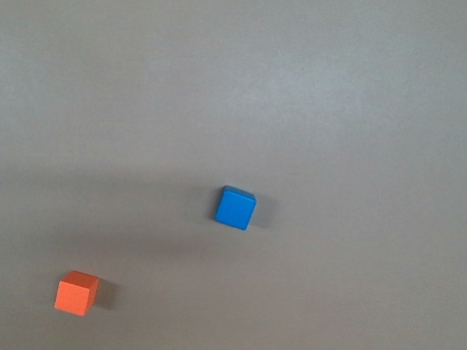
The real-world width of the blue block is close to 49 mm.
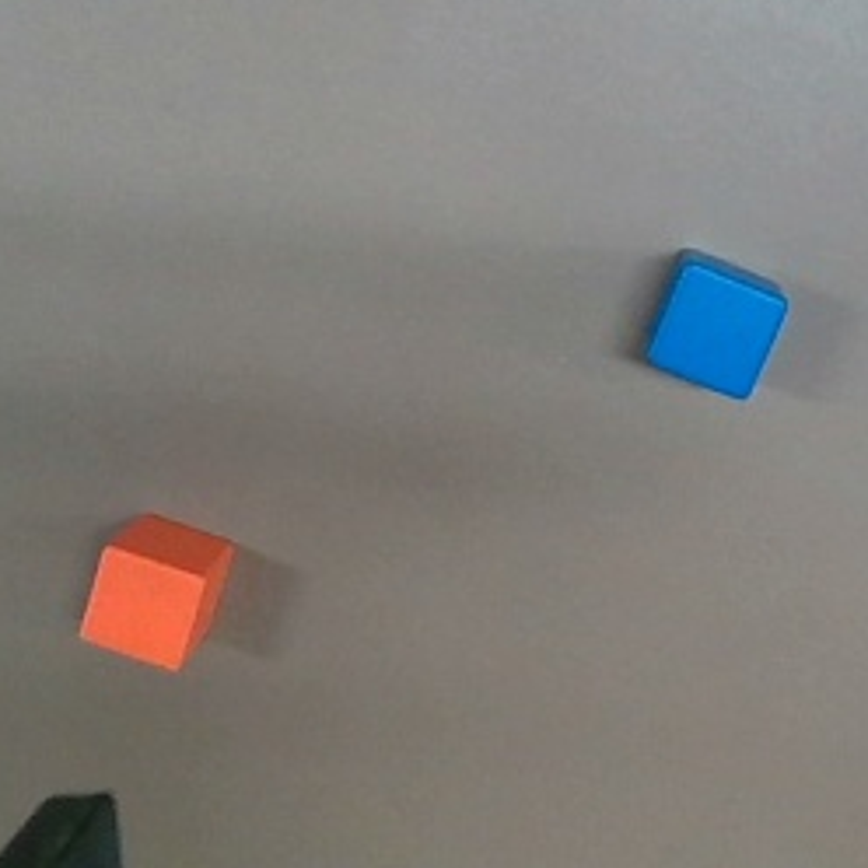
The real-world width of the red block at (162, 575) is close to 55 mm.
